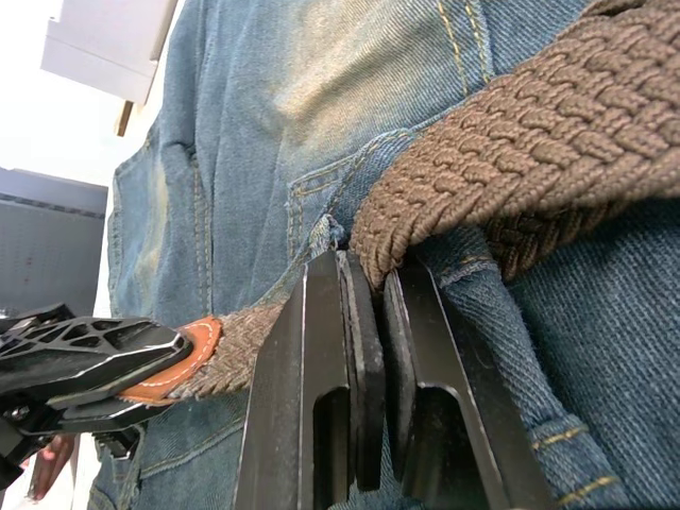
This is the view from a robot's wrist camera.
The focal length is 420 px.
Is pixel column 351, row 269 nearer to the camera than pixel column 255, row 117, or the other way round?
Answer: Pixel column 351, row 269.
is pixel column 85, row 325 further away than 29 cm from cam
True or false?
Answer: False.
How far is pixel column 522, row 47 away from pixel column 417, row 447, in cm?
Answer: 9.2 cm.
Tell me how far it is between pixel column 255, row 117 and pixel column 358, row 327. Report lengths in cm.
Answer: 17.2 cm.
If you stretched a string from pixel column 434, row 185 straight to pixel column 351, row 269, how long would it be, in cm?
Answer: 2.2 cm.
